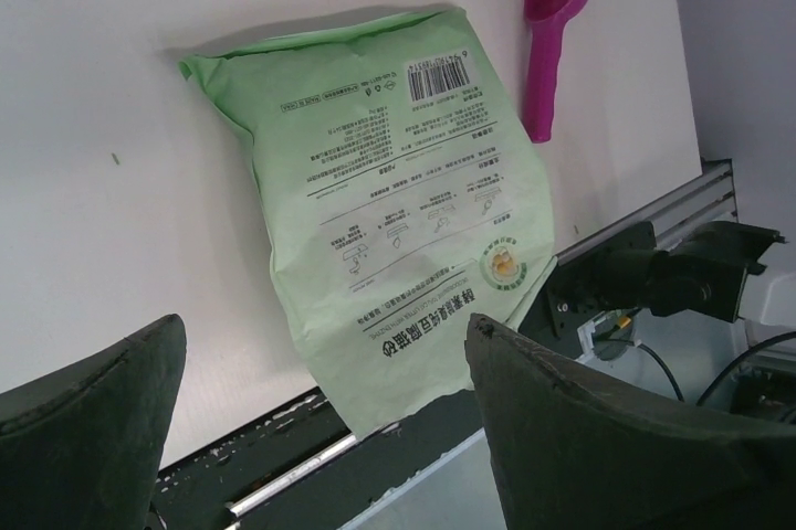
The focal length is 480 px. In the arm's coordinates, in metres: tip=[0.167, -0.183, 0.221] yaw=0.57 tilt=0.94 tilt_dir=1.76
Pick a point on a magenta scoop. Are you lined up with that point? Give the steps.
Magenta scoop: pixel (540, 87)
Spot straight below the gripper: (190, 284)
Error right in the image ≈ 0.329 m
Error up in the image ≈ 0.182 m
Image right, in the arm's axes = (cos(yaw), sin(yaw)) = (cos(0.57), sin(0.57)) = (0.842, 0.540)
Image up, in the arm's axes = (-sin(yaw), cos(yaw)) = (-0.540, 0.842)
Move = error right × image right + error up × image up = 0.329 × (0.842, 0.540) + 0.182 × (-0.540, 0.842) = (0.179, 0.331) m
New position = tip + move = (0.167, -0.183) + (0.179, 0.331) = (0.346, 0.148) m
Distance to move = √(0.179² + 0.331²) = 0.376 m
Lined up (within 0.02 m)? 0.376 ≥ 0.02, so no
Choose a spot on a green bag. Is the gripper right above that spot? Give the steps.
Green bag: pixel (367, 110)
Spot straight below the gripper: (190, 284)
Error right in the image ≈ 0.121 m
Error up in the image ≈ 0.127 m
Image right, in the arm's axes = (cos(yaw), sin(yaw)) = (cos(0.57), sin(0.57)) = (0.842, 0.540)
Image up, in the arm's axes = (-sin(yaw), cos(yaw)) = (-0.540, 0.842)
Move = error right × image right + error up × image up = 0.121 × (0.842, 0.540) + 0.127 × (-0.540, 0.842) = (0.033, 0.172) m
New position = tip + move = (0.167, -0.183) + (0.033, 0.172) = (0.200, -0.011) m
Distance to move = √(0.033² + 0.172²) = 0.175 m
Lined up (within 0.02 m)? 0.175 ≥ 0.02, so no
